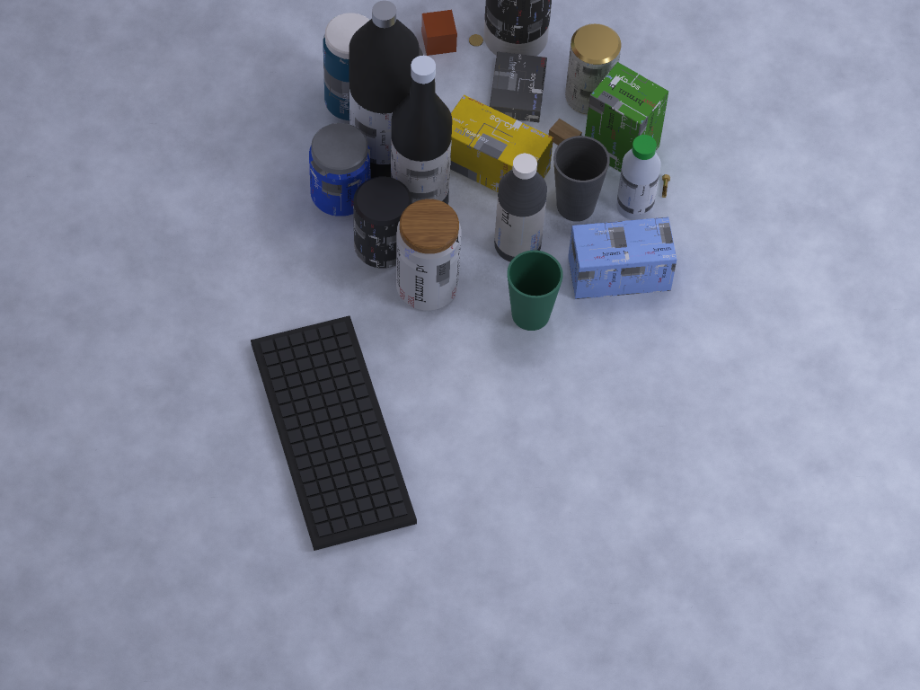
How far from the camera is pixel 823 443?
3217 mm

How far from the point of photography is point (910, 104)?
11.417ft

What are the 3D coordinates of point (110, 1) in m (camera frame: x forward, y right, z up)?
(3.527, -0.478, 0.470)

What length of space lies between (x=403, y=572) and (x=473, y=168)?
57.6cm

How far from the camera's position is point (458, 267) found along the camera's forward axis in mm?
3254

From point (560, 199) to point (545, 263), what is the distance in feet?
0.43

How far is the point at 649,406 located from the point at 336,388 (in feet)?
1.29

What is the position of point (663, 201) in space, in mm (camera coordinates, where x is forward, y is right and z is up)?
(3390, 268, 189)

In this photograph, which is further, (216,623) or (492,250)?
(492,250)

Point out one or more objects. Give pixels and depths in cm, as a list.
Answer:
- can (589, 62): 335.3 cm

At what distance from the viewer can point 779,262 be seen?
3.35 meters

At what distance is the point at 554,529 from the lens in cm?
314.7

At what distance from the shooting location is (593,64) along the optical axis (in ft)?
11.00

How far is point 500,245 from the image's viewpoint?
3.32 metres

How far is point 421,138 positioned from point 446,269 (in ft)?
0.54

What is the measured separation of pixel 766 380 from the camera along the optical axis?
3260 mm
